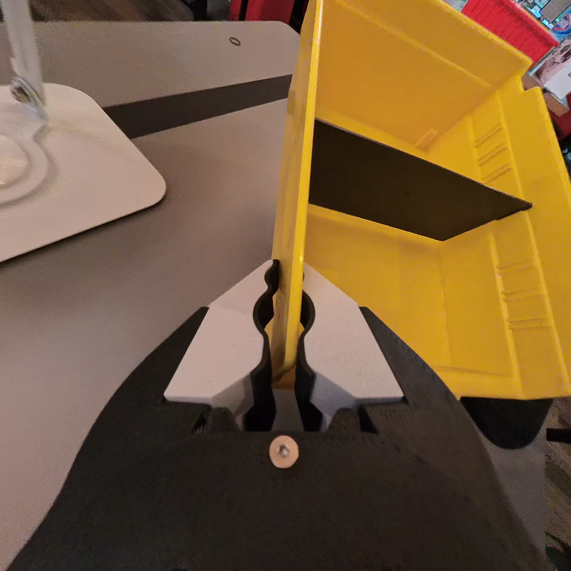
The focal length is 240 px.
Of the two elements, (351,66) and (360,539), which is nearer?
(360,539)

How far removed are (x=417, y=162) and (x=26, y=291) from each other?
0.934 ft

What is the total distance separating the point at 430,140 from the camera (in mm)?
276

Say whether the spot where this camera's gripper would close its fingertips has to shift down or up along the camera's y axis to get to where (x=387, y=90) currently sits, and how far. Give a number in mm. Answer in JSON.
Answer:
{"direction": "up", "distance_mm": 176}

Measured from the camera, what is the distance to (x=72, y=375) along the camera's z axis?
0.156 meters

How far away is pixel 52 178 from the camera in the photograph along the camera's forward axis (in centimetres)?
19.9

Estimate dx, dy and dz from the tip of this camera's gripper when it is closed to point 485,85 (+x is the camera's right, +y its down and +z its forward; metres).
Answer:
(0.190, -0.174, 0.075)

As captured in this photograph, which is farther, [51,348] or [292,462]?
[51,348]

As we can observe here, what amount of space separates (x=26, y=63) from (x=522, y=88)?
0.409m

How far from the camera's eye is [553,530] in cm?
110.3

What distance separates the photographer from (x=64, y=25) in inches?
11.05

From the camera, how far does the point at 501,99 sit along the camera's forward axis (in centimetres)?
22.6

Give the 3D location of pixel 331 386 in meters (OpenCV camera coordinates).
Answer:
(0.013, 0.028, 0.066)

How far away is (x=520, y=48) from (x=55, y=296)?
1791mm

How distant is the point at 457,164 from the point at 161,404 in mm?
328

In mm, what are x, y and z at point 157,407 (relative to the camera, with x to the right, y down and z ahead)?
(-33, 31, 61)

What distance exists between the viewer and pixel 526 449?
0.267m

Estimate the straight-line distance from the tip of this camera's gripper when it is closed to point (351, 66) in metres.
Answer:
0.206

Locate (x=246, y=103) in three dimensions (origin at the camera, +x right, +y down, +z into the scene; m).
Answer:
(-0.056, -0.264, 0.348)

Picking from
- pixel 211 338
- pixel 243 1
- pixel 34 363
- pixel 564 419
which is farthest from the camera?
pixel 564 419

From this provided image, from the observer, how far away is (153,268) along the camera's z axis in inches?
8.00

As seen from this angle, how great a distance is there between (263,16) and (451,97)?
8.033 ft

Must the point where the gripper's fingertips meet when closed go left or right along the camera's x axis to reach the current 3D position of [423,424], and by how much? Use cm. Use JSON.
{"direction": "right", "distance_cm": 3.3}

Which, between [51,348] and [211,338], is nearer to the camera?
[211,338]

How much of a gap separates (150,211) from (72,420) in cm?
17.0

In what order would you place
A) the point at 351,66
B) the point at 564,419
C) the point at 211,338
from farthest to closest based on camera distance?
the point at 564,419, the point at 351,66, the point at 211,338

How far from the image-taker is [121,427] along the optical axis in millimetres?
57
